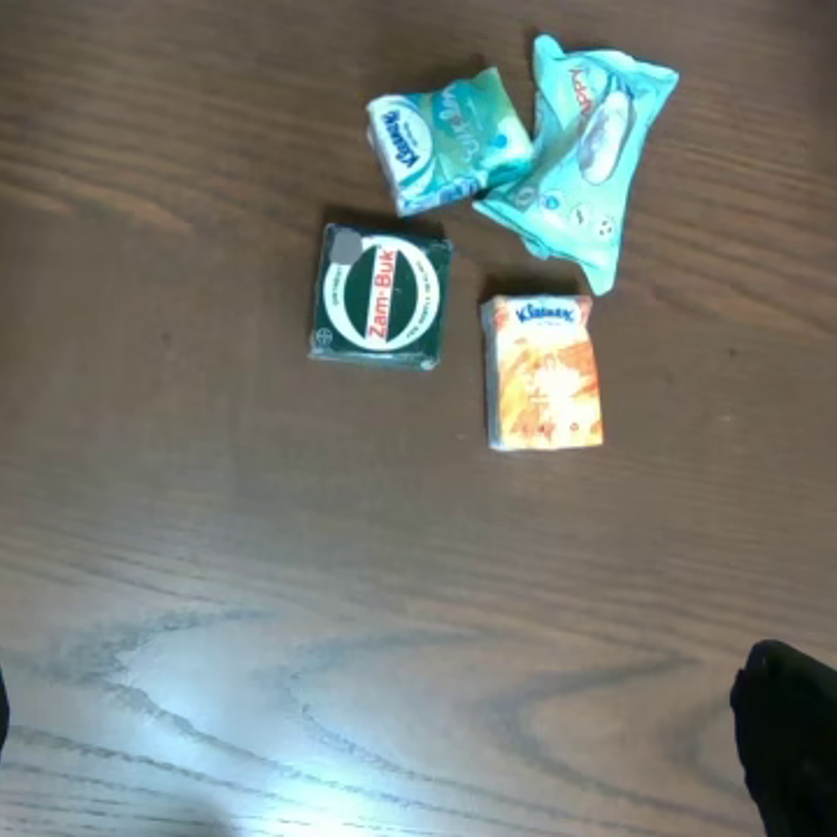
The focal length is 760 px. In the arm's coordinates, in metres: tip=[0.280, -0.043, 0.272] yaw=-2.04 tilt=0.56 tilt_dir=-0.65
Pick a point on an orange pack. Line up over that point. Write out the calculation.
Orange pack: at (540, 356)
Spot straight below the gripper: (297, 540)
Offset right in the image ≈ 0.111 m
Offset up in the image ≈ 0.089 m
Image right, in the arm's axes = (cos(yaw), sin(yaw)) = (cos(-2.04), sin(-2.04)) = (-0.452, -0.892)
Image up, in the arm's axes = (-sin(yaw), cos(yaw)) = (0.892, -0.452)
Move = offset right × image right + offset up × image up = 0.111 × (-0.452, -0.892) + 0.089 × (0.892, -0.452) = (0.029, -0.139) m
Goal = tip + move = (0.280, -0.043) + (0.029, -0.139) = (0.309, -0.182) m
Distance to move = √(0.029² + (-0.139)²) = 0.142 m
Lined up already (within 0.02 m)? 0.142 ≥ 0.02, so no
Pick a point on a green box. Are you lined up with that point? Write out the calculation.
Green box: at (387, 268)
Spot straight below the gripper: (297, 540)
Offset right in the image ≈ 0.039 m
Offset up in the image ≈ 0.131 m
Image right, in the arm's axes = (cos(yaw), sin(yaw)) = (cos(-2.04), sin(-2.04)) = (-0.452, -0.892)
Image up, in the arm's axes = (-sin(yaw), cos(yaw)) = (0.892, -0.452)
Move = offset right × image right + offset up × image up = 0.039 × (-0.452, -0.892) + 0.131 × (0.892, -0.452) = (0.099, -0.094) m
Goal = tip + move = (0.280, -0.043) + (0.099, -0.094) = (0.379, -0.137) m
Distance to move = √(0.099² + (-0.094)²) = 0.137 m
Lined up (within 0.02 m)? 0.137 ≥ 0.02, so no
